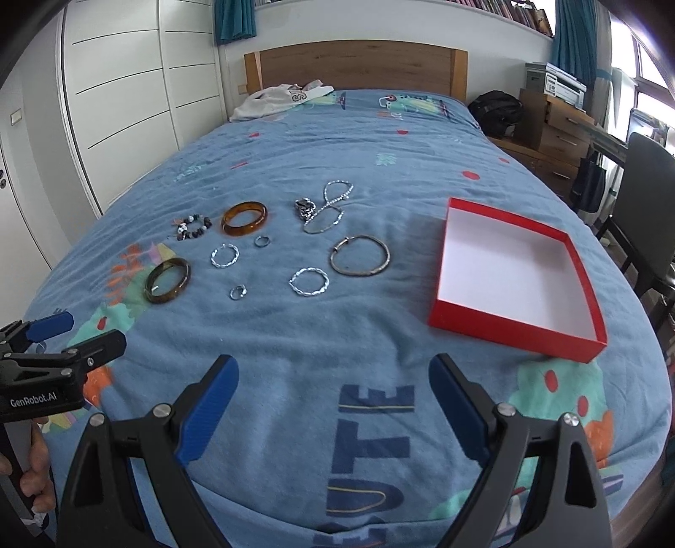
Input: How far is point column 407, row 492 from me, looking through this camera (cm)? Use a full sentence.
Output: Relative to the camera, point column 407, row 492 sits at a depth of 14.0cm.
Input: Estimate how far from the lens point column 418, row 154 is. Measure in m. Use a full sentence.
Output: The distance from the camera to point column 418, row 154 is 0.580m.
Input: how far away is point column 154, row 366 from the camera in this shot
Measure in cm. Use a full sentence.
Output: Looking through the camera, point column 154, row 366 is about 21.3cm away.
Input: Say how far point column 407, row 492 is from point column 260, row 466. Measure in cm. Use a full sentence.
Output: Between point column 407, row 492 and point column 260, row 466, the distance is 11.3cm.
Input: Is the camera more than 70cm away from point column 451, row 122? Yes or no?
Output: yes
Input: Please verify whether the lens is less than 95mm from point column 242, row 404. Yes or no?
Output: no
